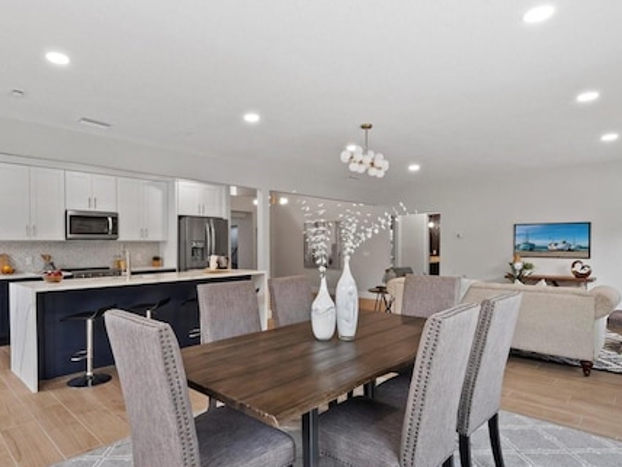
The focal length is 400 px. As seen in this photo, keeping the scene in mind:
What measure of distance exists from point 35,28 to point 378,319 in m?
2.87

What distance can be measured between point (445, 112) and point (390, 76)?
3.81ft

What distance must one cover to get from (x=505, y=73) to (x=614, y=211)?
5.03 m

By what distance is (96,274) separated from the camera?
5.06m

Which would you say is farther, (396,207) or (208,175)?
(396,207)

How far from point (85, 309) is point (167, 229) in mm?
2261

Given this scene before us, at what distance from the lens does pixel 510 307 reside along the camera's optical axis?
6.62 ft

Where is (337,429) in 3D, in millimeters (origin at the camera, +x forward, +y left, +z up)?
(1658, -103, -827)

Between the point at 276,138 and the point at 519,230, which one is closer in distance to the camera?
the point at 276,138

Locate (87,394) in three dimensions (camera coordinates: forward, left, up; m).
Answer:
(3.07, 1.87, -1.35)

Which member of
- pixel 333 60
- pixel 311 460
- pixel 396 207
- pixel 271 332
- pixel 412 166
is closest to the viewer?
pixel 311 460

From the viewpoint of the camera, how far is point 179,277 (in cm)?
420

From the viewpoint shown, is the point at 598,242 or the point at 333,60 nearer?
the point at 333,60

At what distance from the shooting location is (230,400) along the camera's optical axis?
1353 mm

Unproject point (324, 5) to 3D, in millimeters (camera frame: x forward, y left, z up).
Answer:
(2249, -58, 1240)

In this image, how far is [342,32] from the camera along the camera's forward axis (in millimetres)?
2546

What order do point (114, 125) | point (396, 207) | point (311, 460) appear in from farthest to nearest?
point (396, 207), point (114, 125), point (311, 460)

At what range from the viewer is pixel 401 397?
2202 mm

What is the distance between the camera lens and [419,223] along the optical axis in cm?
908

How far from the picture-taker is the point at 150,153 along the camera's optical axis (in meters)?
5.16

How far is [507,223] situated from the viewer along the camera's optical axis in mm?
7843

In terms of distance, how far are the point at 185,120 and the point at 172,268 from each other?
2424 mm

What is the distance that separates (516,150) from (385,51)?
12.7 ft
